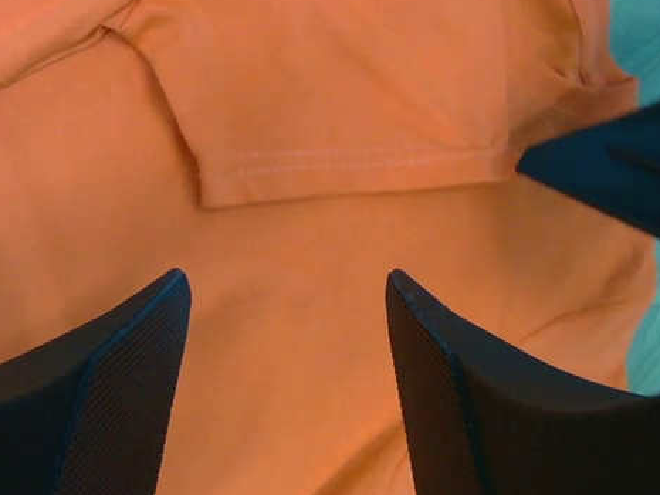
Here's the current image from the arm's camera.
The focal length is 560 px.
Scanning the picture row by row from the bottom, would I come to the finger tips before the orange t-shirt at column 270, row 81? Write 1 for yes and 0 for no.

1

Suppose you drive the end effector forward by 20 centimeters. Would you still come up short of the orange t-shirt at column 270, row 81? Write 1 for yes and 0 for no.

0

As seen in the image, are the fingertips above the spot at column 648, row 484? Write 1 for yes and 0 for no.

1

